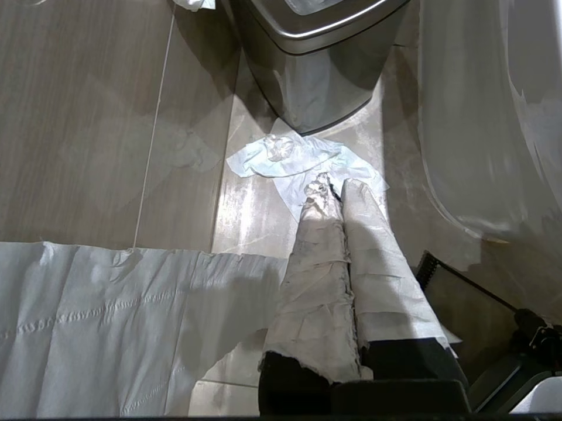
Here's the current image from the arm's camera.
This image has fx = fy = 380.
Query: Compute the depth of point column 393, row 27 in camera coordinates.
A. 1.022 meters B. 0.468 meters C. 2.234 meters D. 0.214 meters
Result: B
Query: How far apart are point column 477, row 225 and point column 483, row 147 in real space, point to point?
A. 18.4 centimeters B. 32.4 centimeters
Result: A
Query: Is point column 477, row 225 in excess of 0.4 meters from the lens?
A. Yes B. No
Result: A
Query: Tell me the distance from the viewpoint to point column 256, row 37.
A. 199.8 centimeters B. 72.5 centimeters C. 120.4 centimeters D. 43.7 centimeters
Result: D
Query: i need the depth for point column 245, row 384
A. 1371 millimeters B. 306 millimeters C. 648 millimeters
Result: C
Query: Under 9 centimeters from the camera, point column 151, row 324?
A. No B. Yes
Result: A
